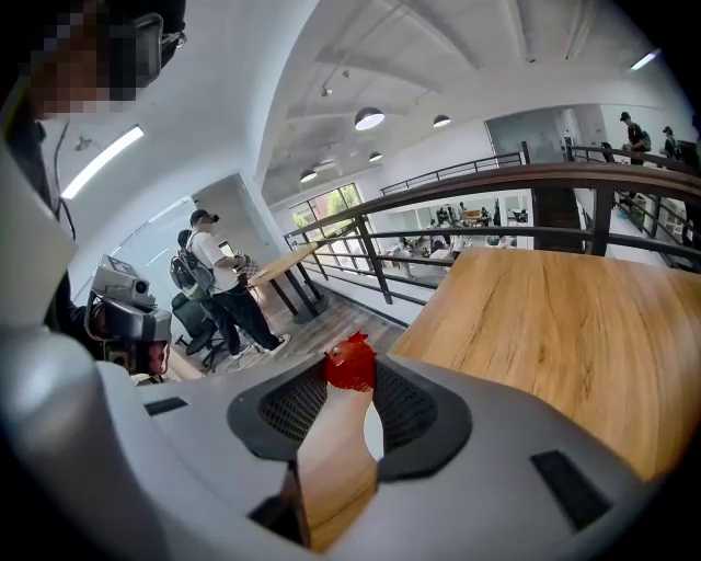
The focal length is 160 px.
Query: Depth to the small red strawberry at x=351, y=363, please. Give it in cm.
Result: That's 9.5 cm.
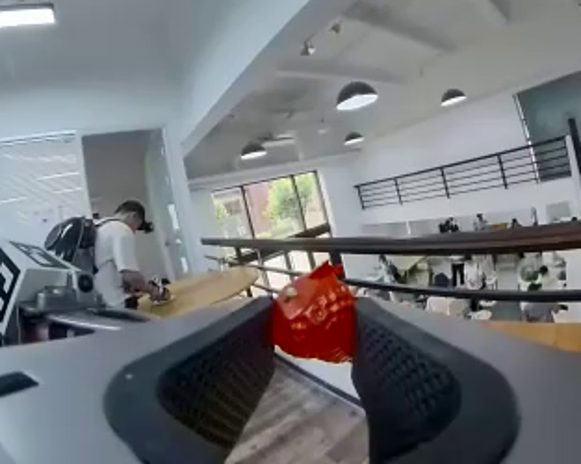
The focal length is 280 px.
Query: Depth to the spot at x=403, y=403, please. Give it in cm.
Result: That's 8.3 cm.
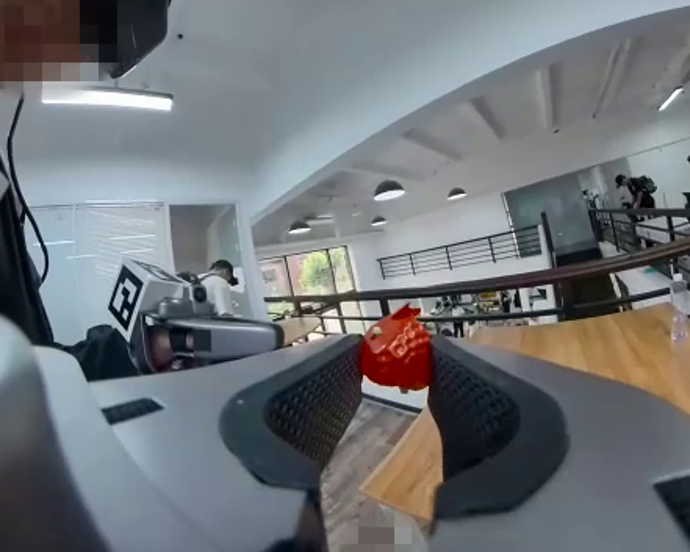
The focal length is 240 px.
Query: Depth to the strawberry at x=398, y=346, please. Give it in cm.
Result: That's 10.6 cm.
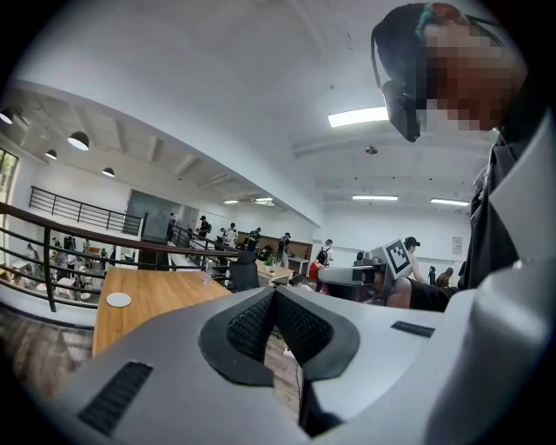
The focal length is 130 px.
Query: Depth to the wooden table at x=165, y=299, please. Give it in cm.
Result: That's 53.9 cm.
